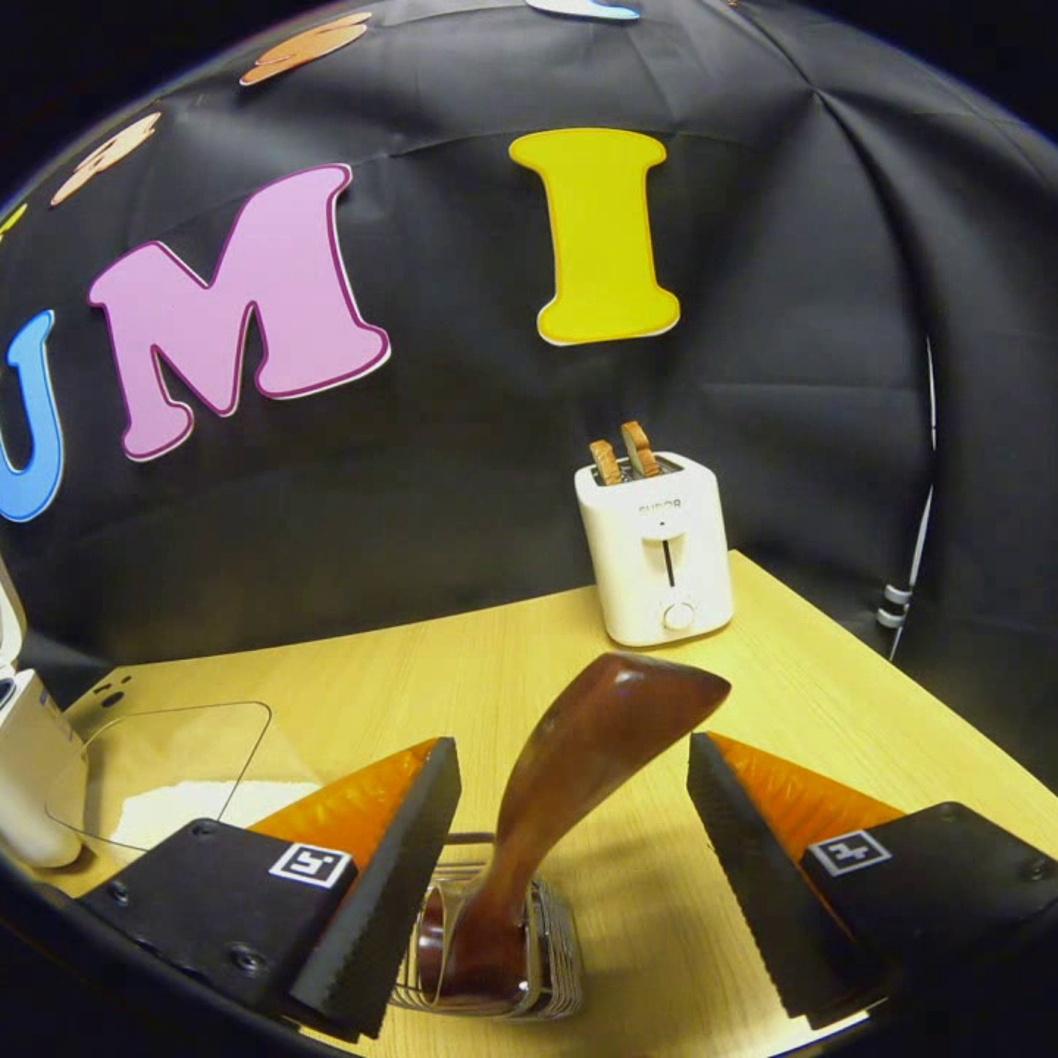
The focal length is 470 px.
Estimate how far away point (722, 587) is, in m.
0.412
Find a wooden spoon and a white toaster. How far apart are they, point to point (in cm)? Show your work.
Wooden spoon: at (591, 764), depth ~ 8.4 cm
White toaster: at (656, 547), depth ~ 38.6 cm
Gap in the image plane ~ 9.0 cm
Depth gap = 38.6 - 8.4 = 30.2 cm
Total distance = sqrt(gap in the image plane**2 + depth gap**2) = sqrt(9.0**2 + 30.2**2) = 31.5 cm
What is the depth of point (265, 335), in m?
0.374
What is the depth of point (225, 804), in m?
0.257
